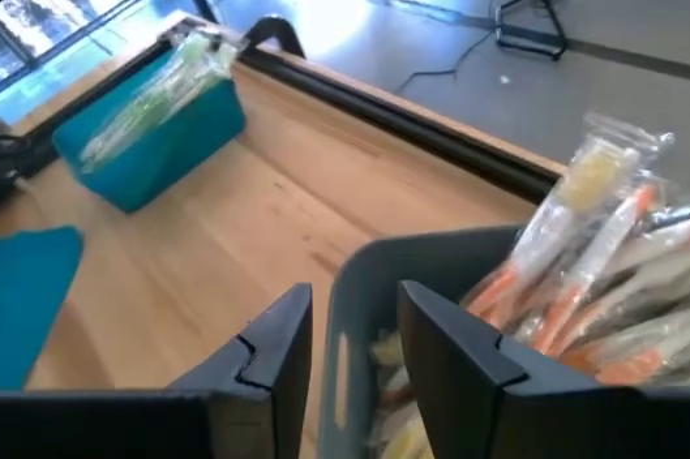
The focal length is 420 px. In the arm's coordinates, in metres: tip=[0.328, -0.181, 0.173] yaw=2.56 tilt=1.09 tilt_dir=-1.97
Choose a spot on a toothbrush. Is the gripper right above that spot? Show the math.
Toothbrush: pixel (668, 267)
Going straight down, the gripper lands at: (444, 450)
Error right in the picture ≈ 0.114 m
Error up in the picture ≈ 0.047 m
Picture right, in the arm's axes = (cos(yaw), sin(yaw)) = (cos(2.56), sin(2.56)) = (-0.836, 0.549)
Picture up, in the arm's axes = (-sin(yaw), cos(yaw)) = (-0.549, -0.836)
Move = error right × picture right + error up × picture up = 0.114 × (-0.836, 0.549) + 0.047 × (-0.549, -0.836) = (-0.121, 0.023) m
Target = tip + move = (0.328, -0.181) + (-0.121, 0.023) = (0.207, -0.158) m
Length of the move = √((-0.121)² + 0.023²) = 0.123 m
Lined up (within 0.02 m)? 0.123 ≥ 0.02, so no
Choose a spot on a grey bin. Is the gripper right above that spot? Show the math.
Grey bin: pixel (445, 258)
Going straight down, the gripper lands at: (444, 450)
Error right in the picture ≈ 0.023 m
Error up in the picture ≈ 0.083 m
Picture right, in the arm's axes = (cos(yaw), sin(yaw)) = (cos(2.56), sin(2.56)) = (-0.836, 0.549)
Picture up, in the arm's axes = (-sin(yaw), cos(yaw)) = (-0.549, -0.836)
Move = error right × picture right + error up × picture up = 0.023 × (-0.836, 0.549) + 0.083 × (-0.549, -0.836) = (-0.065, -0.057) m
Target = tip + move = (0.328, -0.181) + (-0.065, -0.057) = (0.263, -0.238) m
Length of the move = √((-0.065)² + (-0.057)²) = 0.086 m
Lined up (within 0.02 m)? 0.086 ≥ 0.02, so no
